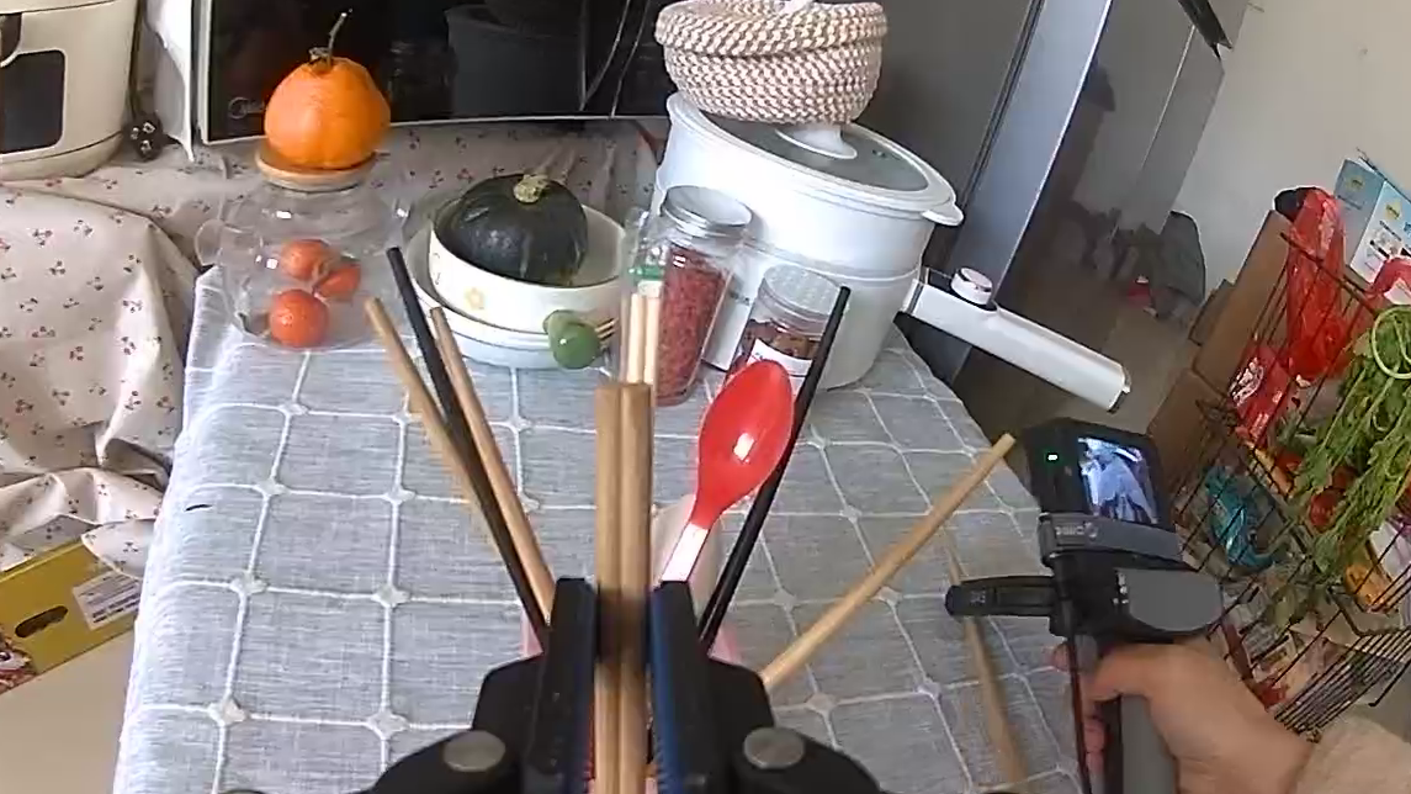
Could you tell me the width of the dark green squash at column 519, row 225?
A. 0.058 m
B. 0.104 m
C. 0.188 m
D. 0.338 m
B
From the camera's point of view, which is nearer: the dark green squash at column 519, row 225 or the red spoon?
A. the red spoon
B. the dark green squash
A
Tell me the distance between the red spoon at column 746, row 430 and the dark green squash at column 519, row 225.
A. 0.318 m
B. 0.102 m
C. 0.180 m
D. 0.058 m
A
